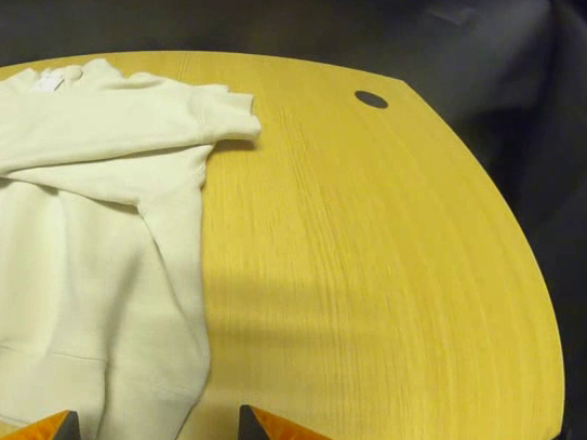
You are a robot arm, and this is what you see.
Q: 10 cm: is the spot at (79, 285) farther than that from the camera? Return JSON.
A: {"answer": true}
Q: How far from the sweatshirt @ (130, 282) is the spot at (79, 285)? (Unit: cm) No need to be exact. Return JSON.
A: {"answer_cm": 4}
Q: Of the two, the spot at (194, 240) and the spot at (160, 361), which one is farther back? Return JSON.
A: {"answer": "spot at (194, 240)"}
